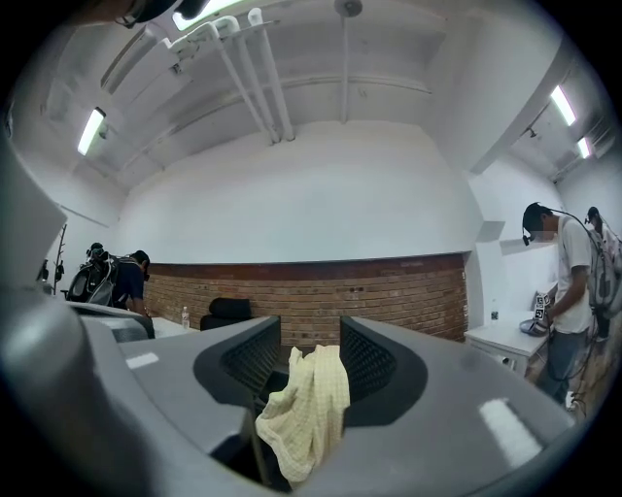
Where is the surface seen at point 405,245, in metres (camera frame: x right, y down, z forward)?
(0.735, -0.010, 1.023)

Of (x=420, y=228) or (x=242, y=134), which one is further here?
(x=242, y=134)

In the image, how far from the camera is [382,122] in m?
1.35

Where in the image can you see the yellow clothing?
(307, 407)

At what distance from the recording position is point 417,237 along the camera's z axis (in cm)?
102.1

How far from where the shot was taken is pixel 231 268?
4.169 feet

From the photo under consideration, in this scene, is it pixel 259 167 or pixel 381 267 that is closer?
pixel 381 267

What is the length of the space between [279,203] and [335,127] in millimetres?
1139

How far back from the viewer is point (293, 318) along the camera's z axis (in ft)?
3.65

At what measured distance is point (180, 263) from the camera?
1.23 meters

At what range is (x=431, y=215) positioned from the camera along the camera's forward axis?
40.95 inches

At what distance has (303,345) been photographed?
1.05m

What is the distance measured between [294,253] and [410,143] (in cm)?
172.8

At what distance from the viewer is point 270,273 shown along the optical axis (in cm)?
121.7

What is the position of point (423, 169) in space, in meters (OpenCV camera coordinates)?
(1.117, -0.769, 1.149)

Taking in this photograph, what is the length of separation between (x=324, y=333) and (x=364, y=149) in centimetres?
174.6

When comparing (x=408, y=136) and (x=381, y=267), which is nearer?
(x=381, y=267)

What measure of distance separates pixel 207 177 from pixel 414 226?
2.22m
